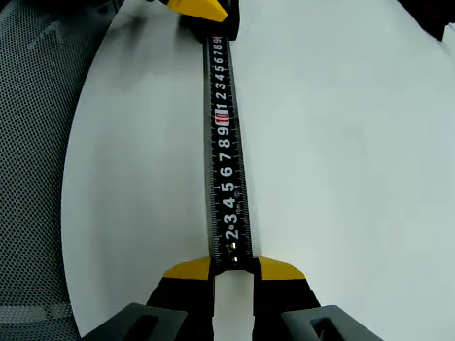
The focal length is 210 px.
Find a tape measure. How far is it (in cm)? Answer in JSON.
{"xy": [230, 234], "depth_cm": 11.1}
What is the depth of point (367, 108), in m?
0.16
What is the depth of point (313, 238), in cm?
12.9
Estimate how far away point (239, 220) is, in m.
0.12
